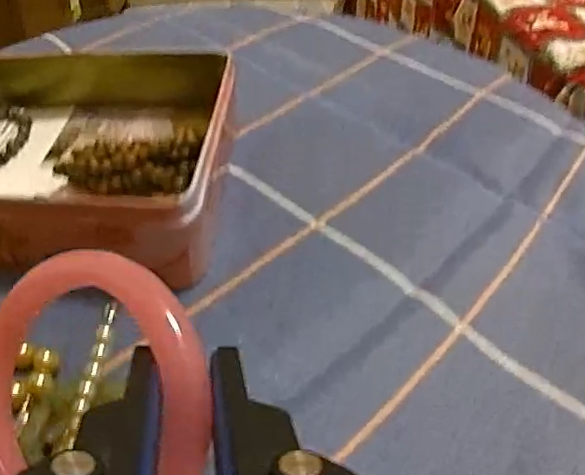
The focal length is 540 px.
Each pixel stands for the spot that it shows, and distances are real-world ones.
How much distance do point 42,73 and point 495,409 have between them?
1.092 ft

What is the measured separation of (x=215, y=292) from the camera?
9.24 inches

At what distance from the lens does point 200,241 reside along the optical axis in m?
0.226

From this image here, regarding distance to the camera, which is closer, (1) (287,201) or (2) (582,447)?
(2) (582,447)

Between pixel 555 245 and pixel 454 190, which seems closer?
pixel 555 245

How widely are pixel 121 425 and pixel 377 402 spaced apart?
0.438 ft

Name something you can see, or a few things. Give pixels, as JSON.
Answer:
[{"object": "pink bangle", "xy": [98, 280]}]

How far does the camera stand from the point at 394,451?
0.182 meters

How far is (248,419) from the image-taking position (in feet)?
0.287

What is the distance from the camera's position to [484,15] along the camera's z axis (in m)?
0.662

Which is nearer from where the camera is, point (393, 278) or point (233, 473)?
point (233, 473)

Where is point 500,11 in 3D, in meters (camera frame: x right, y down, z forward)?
(0.282, -0.283, 0.611)

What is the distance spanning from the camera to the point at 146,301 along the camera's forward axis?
0.380 ft

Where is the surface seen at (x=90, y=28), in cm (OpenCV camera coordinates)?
(-17.8, -19.3, 43.5)

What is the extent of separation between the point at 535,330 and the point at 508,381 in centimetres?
3.3

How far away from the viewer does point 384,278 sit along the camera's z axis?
0.245 m

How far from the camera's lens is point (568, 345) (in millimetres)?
215

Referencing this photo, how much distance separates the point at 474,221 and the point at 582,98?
28.8 centimetres
